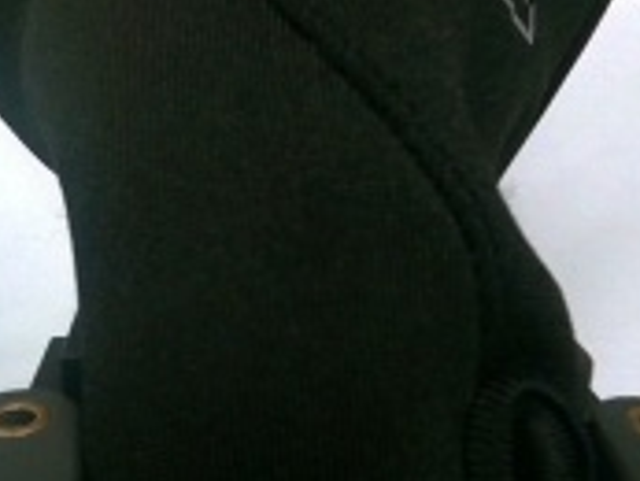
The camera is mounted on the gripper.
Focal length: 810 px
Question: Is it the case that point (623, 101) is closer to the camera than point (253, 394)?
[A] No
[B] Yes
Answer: A

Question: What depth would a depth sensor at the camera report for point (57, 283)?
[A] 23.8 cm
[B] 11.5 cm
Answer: A

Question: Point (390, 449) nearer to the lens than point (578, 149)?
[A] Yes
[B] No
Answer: A

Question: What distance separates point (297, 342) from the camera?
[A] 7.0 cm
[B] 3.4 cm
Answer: A

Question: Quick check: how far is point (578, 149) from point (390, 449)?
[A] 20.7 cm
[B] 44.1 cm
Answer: A

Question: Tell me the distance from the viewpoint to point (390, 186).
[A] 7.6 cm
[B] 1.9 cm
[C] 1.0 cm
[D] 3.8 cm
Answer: A

